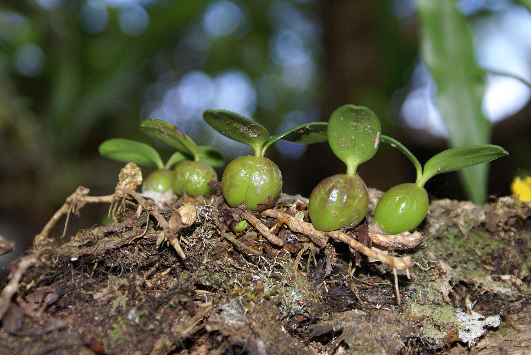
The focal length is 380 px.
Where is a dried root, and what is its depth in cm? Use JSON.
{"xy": [341, 237], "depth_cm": 9.4}
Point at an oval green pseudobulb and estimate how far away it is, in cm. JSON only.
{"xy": [250, 181], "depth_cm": 9.9}
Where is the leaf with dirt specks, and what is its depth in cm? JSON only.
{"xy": [354, 135], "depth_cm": 9.4}
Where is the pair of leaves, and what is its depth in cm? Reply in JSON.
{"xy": [449, 158], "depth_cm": 9.9}
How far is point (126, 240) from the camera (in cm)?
9.5
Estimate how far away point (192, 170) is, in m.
0.12
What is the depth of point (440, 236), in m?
0.12
